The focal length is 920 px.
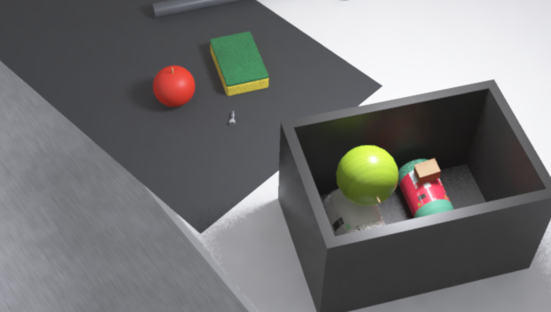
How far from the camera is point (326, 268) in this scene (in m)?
1.103

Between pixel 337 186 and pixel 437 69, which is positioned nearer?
pixel 337 186

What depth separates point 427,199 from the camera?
1255mm

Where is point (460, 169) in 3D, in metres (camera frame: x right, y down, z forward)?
(0.272, 0.020, 1.355)

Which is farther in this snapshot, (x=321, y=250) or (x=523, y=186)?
(x=523, y=186)

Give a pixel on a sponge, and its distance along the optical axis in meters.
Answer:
(239, 63), 1.445 meters

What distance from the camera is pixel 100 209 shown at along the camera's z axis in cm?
207.4

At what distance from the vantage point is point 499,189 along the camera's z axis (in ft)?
4.149

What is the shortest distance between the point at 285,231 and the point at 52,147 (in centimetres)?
105.7

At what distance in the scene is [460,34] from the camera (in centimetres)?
153.6

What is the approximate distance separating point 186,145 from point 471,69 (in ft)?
1.577

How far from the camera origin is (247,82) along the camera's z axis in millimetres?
1427

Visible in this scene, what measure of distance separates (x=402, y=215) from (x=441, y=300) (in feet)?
0.461

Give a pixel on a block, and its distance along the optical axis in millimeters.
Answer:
(426,171), 1259 millimeters

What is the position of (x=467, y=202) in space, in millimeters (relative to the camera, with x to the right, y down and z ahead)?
(275, 67, 1318)

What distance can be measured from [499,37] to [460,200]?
0.355 meters

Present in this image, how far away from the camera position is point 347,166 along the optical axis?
3.861 feet

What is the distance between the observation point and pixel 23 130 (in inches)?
87.14

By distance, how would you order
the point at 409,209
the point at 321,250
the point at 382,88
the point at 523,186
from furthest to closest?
1. the point at 382,88
2. the point at 409,209
3. the point at 523,186
4. the point at 321,250
